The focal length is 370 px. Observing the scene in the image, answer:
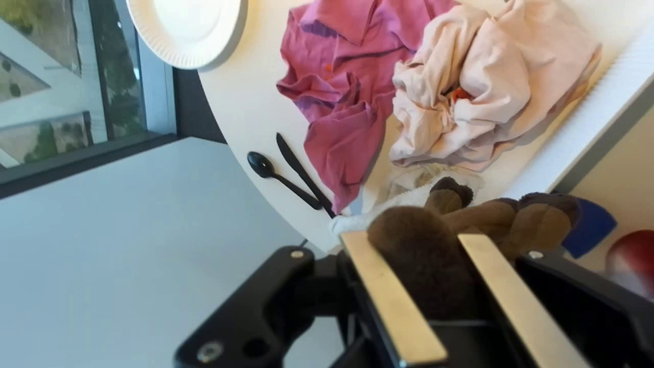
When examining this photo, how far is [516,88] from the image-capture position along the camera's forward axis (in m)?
0.391

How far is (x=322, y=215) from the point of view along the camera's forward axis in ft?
2.056

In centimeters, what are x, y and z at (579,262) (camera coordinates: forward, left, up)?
(50.9, -33.9, -10.4)

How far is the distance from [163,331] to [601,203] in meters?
0.789

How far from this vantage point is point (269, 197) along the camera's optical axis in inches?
25.86

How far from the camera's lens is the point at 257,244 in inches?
42.57

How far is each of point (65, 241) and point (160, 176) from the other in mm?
484

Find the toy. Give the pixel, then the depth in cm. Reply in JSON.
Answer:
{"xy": [424, 256], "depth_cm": 12.0}

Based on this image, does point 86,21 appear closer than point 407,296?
No

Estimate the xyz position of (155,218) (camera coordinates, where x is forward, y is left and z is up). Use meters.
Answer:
(1.132, 0.524, -0.098)

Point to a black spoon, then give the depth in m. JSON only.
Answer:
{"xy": [261, 164], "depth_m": 0.631}

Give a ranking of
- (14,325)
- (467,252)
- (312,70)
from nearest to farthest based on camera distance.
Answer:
(467,252), (312,70), (14,325)

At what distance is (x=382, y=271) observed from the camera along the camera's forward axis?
0.109 metres

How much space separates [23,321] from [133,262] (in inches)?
9.44

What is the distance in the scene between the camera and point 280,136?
2.001 ft

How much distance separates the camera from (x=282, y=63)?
1.860ft

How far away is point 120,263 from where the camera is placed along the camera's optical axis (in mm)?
918

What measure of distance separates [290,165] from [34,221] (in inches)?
34.24

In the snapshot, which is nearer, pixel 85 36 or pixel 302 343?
pixel 302 343
